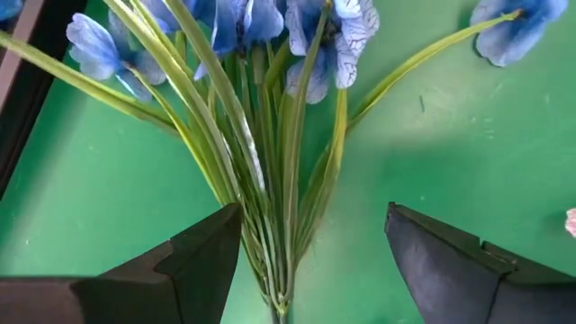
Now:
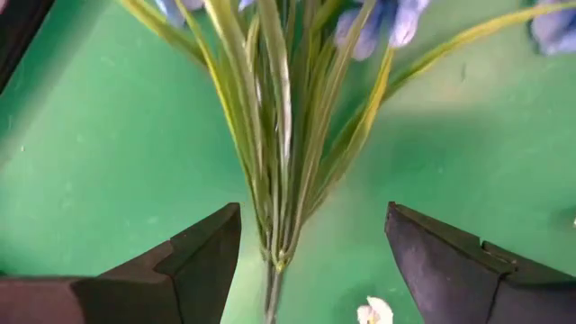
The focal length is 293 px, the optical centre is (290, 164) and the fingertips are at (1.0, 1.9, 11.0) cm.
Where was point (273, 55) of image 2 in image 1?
[233, 117]
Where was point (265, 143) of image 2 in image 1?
[244, 194]
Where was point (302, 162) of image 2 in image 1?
[282, 203]
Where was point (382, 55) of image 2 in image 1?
[336, 95]
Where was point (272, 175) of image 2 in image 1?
[257, 223]
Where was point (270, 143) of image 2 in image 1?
[249, 195]
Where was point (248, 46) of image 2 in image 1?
[209, 108]
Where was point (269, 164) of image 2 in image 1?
[252, 214]
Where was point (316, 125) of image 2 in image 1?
[287, 167]
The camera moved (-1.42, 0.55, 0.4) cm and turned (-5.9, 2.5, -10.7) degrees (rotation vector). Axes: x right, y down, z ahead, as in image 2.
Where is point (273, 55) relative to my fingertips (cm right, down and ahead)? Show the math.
Same point in image 1: (233, 117)
Lens distortion: small
With the camera's turn undone = (233, 117) rotated by (5.9, -2.5, 10.7) degrees = (231, 74)
Shift in x = 231 − 273 = -42 px
Pixels from centre = 231 − 290 = -59 px
Depth = (focal length × move right − pixels from centre × move ahead) ÷ shift = (293 × (-1.42) − (-59) × 0.4) ÷ (-42) = (-416.06 − (-23.6)) ÷ (-42) = -392.46 ÷ (-42) = 9.3 cm
Right of the camera = (x − centre x) × depth ÷ focal length = (273 − 290) × 9.3 ÷ 293 = -0.5 cm
Down from the camera = (y − centre y) × depth ÷ focal length = (55 − 164) × 9.3 ÷ 293 = -3.5 cm
From the fingertips = (right, down, depth) − fingertips = (-0.5, -3.5, 9.3) − (1.0, 1.9, 11.0) = (-1.5, -5.4, -1.7) cm
Is that point where the fingertips would close? no
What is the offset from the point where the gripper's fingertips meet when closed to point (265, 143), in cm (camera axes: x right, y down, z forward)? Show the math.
Same point in image 1: (244, 194)
Lens distortion: small
With the camera's turn undone = (244, 194) rotated by (5.9, -2.5, 10.7) degrees = (229, 154)
Shift in x = 229 − 265 = -36 px
Pixels from centre = 229 − 290 = -61 px
Depth = (focal length × move right − pixels from centre × move ahead) ÷ shift = (293 × (-1.42) − (-61) × 0.4) ÷ (-36) = (-416.06 − (-24.4)) ÷ (-36) = -391.66 ÷ (-36) = 10.9 cm
Right of the camera = (x − centre x) × depth ÷ focal length = (265 − 290) × 10.9 ÷ 293 = -0.9 cm
Down from the camera = (y − centre y) × depth ÷ focal length = (143 − 164) × 10.9 ÷ 293 = -0.8 cm
From the fingertips = (right, down, depth) − fingertips = (-0.9, -0.8, 10.9) − (1.0, 1.9, 11.0) = (-1.9, -2.7, -0.1) cm
Is that point where the fingertips would close? no
